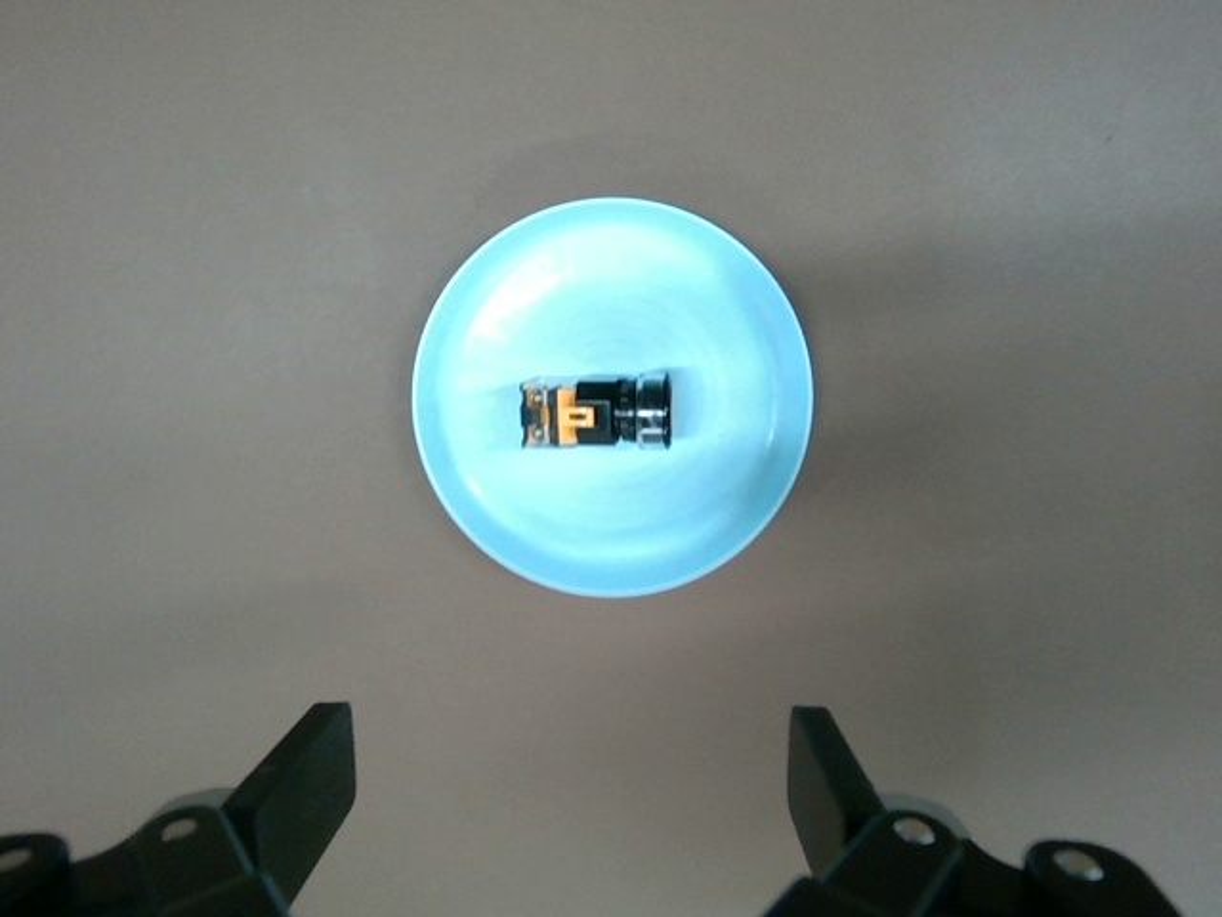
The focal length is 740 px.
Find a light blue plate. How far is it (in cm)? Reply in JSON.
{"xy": [592, 287], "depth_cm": 34.3}
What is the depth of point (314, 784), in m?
0.132
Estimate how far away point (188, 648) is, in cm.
39.0
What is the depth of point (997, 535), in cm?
37.9
